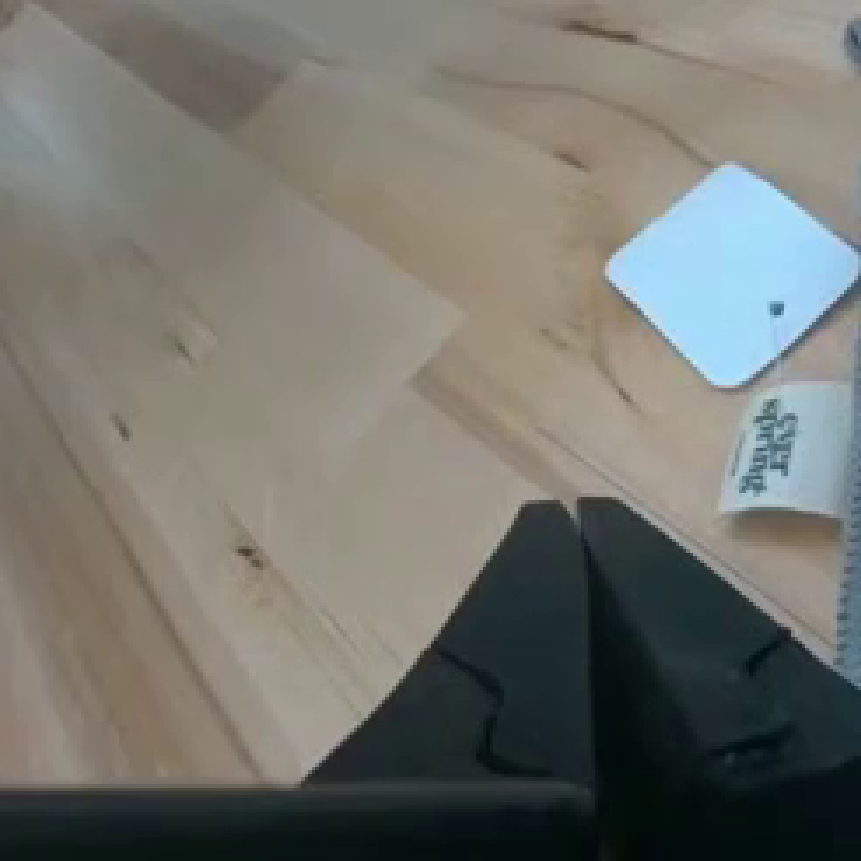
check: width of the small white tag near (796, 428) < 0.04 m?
yes
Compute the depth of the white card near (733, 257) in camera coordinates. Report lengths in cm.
about 22.4 cm
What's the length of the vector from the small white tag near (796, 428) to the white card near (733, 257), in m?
about 0.047 m
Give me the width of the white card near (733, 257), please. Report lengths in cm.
about 3.6 cm
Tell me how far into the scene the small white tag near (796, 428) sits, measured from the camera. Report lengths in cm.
about 18.9 cm
